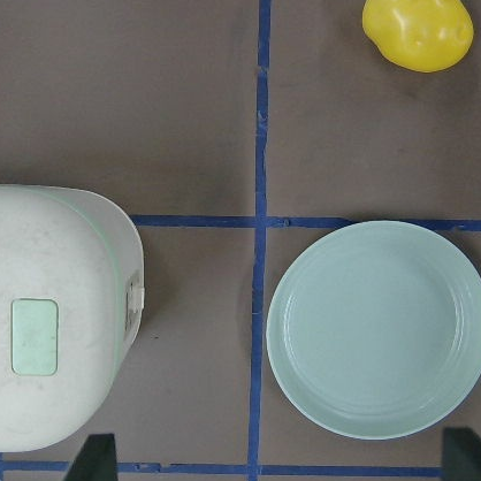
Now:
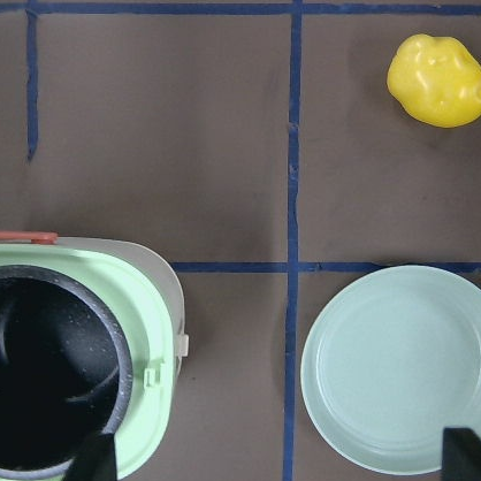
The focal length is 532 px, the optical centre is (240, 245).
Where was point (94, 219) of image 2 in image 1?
[50, 168]
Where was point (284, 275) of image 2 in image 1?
[252, 230]
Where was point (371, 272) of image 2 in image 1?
[341, 227]
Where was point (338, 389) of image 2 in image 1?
[306, 350]
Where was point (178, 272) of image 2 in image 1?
[140, 225]
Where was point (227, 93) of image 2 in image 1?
[191, 33]
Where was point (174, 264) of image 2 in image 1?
[135, 216]
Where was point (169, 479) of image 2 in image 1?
[130, 441]
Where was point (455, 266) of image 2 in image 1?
[431, 223]
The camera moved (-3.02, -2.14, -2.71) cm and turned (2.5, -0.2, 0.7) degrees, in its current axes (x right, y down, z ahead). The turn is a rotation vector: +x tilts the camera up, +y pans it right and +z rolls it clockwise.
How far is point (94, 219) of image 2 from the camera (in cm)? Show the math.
Match in image 1: (50, 168)
Lens distortion: small
With the camera's turn undone = (50, 168) rotated by (-2.5, 0.2, -0.7) degrees = (52, 194)
Parallax in x = 52 − 94 = -42 px
Pixels from centre = 52 − 240 = -188 px
Depth = (focal length × move right − pixels from centre × move ahead) ÷ parallax = (532 × (-3.02) − (-188) × (-2.71)) ÷ (-42) = (-1606.64 − 509.48) ÷ (-42) = -2116.12 ÷ (-42) = 50.4 cm
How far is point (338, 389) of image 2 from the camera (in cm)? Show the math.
Match in image 1: (306, 350)
Lens distortion: small
With the camera's turn undone = (306, 350) rotated by (-2.5, 0.2, -0.7) degrees = (310, 374)
Parallax in x = 310 − 338 = -28 px
Pixels from centre = 310 − 240 = 70 px
Depth = (focal length × move right − pixels from centre × move ahead) ÷ parallax = (532 × (-3.02) − 70 × (-2.71)) ÷ (-28) = (-1606.64 − (-189.7)) ÷ (-28) = -1416.94 ÷ (-28) = 50.6 cm
